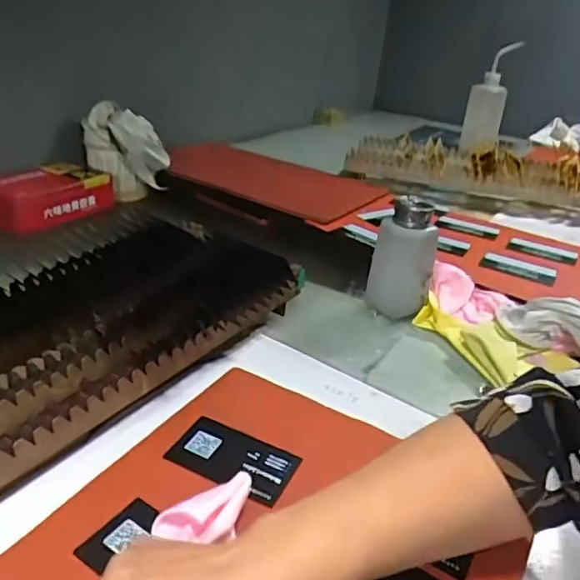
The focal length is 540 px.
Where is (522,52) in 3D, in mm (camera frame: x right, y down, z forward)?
(433, -443, 1008)

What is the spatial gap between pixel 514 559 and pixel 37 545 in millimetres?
283

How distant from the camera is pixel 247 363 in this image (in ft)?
1.665

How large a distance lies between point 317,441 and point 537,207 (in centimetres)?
68.0

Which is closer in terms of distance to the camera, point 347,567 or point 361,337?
point 347,567

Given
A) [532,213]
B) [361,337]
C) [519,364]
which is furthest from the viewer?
[532,213]

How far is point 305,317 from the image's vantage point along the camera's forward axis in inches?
23.83

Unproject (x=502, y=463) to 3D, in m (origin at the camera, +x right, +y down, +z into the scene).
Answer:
(0.109, 0.089, 0.279)

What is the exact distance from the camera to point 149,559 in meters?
0.251

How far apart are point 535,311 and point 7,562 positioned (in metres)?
0.492

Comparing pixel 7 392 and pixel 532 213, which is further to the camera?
pixel 532 213

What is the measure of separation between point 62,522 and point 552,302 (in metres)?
0.478

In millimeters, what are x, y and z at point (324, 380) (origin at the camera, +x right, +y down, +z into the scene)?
(32, 83, 496)

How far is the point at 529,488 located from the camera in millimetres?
279

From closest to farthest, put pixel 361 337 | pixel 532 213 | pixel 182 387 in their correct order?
pixel 182 387 < pixel 361 337 < pixel 532 213

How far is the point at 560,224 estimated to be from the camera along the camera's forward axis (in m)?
0.829

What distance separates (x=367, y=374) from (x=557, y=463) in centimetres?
24.6

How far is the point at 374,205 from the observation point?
0.842 metres

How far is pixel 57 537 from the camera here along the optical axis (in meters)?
0.323

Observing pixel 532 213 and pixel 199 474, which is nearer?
pixel 199 474

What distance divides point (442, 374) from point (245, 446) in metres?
0.222

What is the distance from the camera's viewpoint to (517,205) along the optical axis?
2.918 ft

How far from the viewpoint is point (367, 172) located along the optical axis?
3.154 ft
